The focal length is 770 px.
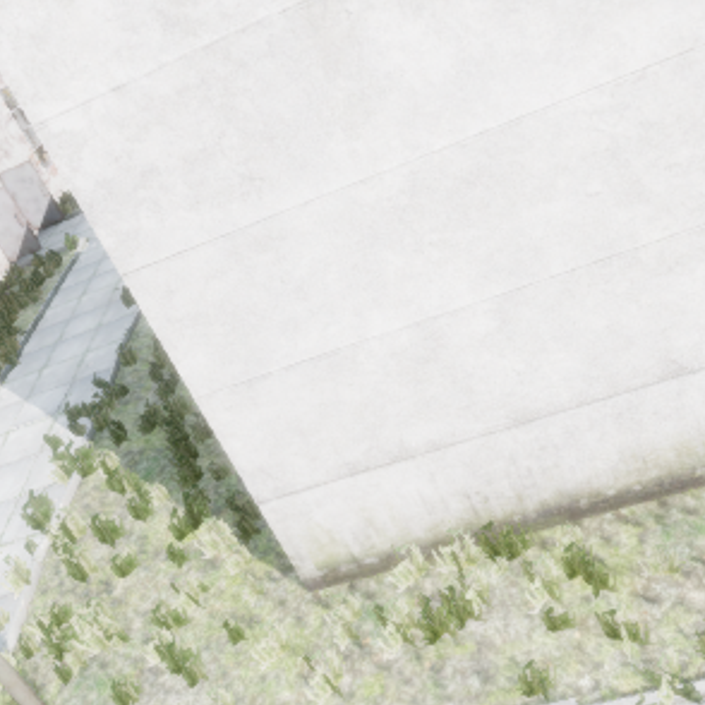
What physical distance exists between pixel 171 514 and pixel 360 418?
3408 mm

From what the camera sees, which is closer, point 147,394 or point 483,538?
point 483,538

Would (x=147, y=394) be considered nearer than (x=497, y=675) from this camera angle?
No

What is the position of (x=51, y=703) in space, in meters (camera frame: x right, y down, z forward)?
(-3.19, 3.64, 8.16)

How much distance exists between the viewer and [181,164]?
556 centimetres

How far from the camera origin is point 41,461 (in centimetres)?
1209

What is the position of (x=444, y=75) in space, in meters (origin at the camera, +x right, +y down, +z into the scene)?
(0.63, -1.96, 5.33)

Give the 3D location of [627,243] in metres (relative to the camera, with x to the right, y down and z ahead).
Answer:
(2.07, -0.87, 6.14)

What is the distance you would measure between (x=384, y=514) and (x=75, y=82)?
479 cm

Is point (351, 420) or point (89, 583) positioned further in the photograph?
point (89, 583)

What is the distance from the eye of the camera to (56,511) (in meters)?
10.6

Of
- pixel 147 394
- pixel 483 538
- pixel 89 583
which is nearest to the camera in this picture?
pixel 483 538

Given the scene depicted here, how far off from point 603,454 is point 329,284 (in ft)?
9.79

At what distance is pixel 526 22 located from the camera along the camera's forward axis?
517 centimetres

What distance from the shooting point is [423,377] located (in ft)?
22.1

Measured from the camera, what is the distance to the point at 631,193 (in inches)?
233

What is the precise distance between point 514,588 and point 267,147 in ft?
14.8

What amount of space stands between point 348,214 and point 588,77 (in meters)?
1.93

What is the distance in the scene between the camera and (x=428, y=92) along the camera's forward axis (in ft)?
17.7

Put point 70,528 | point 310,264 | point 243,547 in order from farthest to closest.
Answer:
point 70,528
point 243,547
point 310,264

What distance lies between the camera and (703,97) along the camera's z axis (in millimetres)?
5541

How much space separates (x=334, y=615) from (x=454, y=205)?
393 cm

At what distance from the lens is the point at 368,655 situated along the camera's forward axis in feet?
24.1
